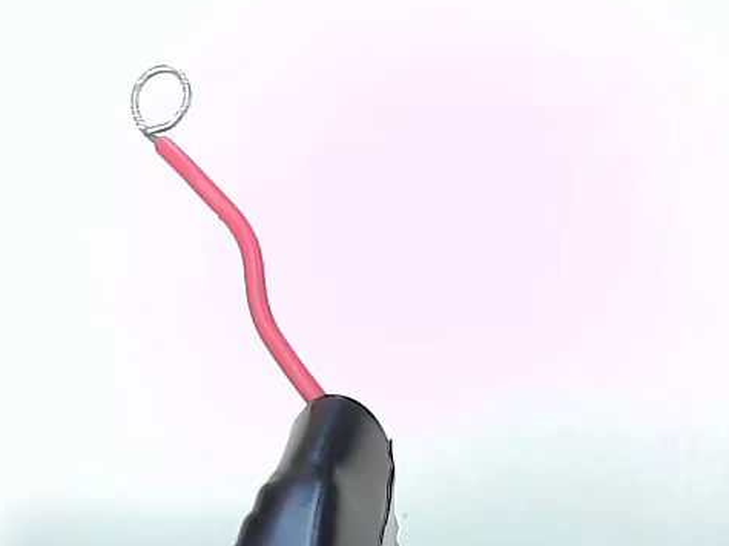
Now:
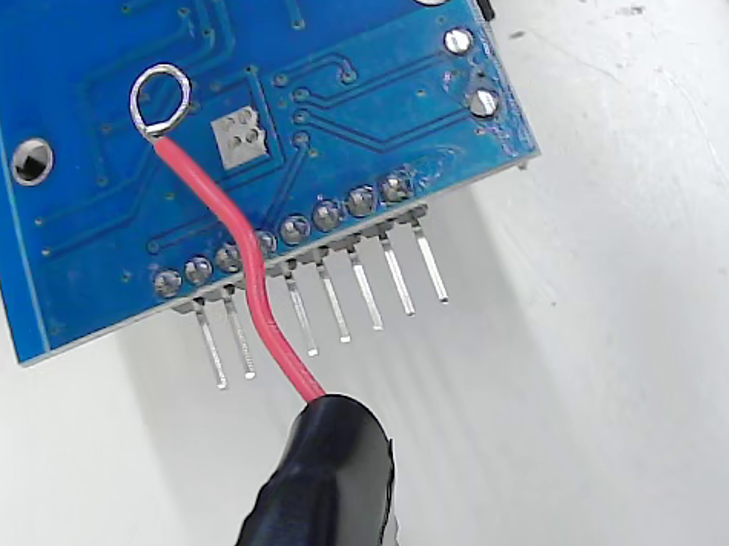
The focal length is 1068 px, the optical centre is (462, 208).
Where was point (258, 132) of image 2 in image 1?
out of view
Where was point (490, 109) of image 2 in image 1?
out of view
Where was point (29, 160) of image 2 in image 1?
out of view
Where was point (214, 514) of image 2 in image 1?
[456, 12]
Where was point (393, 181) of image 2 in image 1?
out of view
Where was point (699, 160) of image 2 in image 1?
out of view
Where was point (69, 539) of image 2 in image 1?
[317, 10]
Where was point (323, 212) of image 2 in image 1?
out of view
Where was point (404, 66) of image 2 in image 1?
out of view
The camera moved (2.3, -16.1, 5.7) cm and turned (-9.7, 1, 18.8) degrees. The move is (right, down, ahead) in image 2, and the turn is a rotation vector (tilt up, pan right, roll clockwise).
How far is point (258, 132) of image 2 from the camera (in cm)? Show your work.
Same point in image 1: out of view, so can't triangulate
Depth ≈ 14.9 cm
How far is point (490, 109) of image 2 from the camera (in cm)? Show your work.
Same point in image 1: out of view, so can't triangulate
Depth ≈ 14.4 cm
